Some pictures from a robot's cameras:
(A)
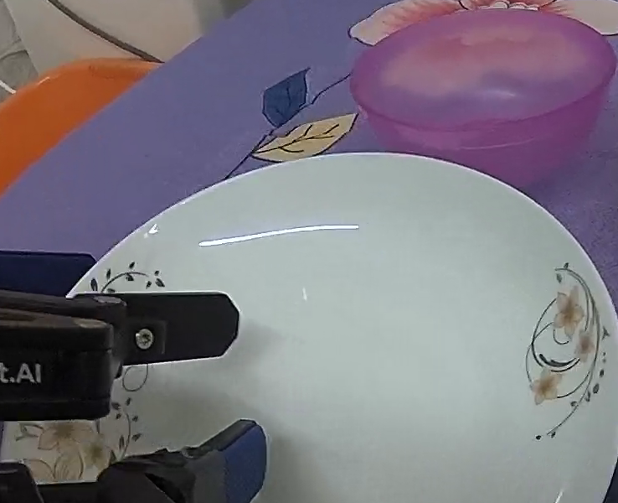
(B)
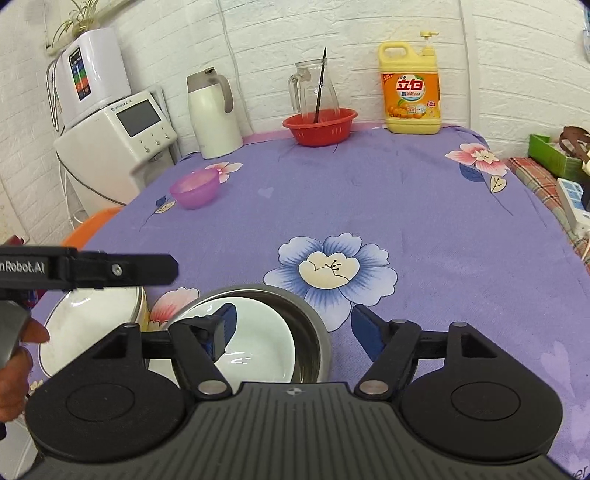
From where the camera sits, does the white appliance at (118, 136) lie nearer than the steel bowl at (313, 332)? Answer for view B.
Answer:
No.
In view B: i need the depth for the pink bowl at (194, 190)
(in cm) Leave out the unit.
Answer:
44.3
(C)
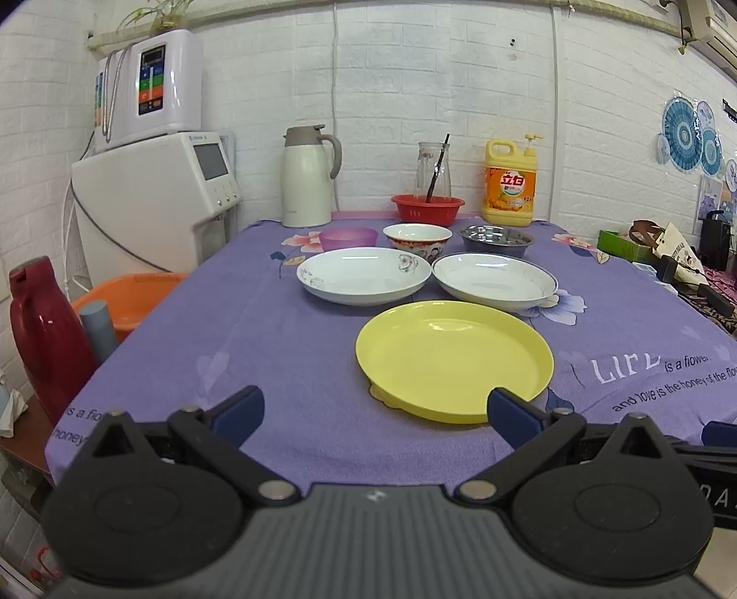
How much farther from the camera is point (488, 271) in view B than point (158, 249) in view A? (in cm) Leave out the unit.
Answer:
3.6
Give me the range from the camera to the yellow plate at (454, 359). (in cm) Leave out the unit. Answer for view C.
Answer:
31.3
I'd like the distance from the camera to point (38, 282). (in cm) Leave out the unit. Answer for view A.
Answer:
21.7
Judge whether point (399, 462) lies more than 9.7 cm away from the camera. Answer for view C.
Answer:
Yes.
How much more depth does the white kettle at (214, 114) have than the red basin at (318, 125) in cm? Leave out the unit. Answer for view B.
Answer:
10.4
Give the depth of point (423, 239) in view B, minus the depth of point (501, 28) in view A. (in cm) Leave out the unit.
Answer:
4.5
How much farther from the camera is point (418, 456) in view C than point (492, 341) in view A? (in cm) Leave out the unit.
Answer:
5.8
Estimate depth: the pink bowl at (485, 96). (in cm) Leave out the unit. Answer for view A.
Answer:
26.0
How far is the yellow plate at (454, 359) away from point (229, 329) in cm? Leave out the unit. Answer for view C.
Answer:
24.4
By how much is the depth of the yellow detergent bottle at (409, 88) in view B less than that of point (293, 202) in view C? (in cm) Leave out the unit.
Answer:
26.6
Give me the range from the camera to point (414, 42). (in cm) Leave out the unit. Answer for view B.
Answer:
52.2
